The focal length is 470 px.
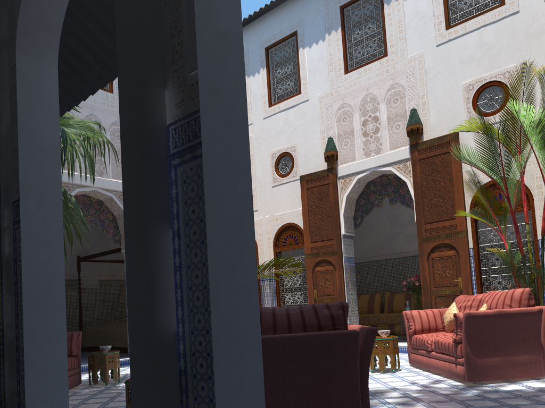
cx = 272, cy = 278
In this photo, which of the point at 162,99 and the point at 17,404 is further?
the point at 17,404

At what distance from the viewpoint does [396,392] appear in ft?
11.0

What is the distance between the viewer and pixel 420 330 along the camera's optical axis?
449cm

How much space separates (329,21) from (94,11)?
16.2ft

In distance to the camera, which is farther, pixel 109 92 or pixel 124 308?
pixel 124 308

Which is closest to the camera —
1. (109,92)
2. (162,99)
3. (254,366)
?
(254,366)

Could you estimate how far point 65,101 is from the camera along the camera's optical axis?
10.5 feet

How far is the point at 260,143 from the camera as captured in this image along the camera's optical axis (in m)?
7.37

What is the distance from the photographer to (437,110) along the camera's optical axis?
551cm

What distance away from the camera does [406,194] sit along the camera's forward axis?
6.04 m

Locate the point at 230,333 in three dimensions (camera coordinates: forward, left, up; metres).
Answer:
(1.00, 0.09, -0.12)

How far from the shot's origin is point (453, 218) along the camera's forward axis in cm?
531

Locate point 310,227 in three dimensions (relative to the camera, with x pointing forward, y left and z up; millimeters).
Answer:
(6581, -537, 713)

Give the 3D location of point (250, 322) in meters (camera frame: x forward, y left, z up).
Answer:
(1.05, 0.05, -0.10)

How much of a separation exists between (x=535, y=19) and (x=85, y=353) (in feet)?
25.5

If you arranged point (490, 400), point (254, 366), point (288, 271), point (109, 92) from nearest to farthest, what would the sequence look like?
point (254, 366), point (490, 400), point (288, 271), point (109, 92)

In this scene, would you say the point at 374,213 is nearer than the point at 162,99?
No

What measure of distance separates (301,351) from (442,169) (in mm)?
4187

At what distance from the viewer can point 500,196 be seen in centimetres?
507

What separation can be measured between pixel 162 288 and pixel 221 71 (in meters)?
0.56

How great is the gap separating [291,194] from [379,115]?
167 cm

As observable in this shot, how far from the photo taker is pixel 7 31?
2.13 metres

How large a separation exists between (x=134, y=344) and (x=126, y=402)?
4.78ft
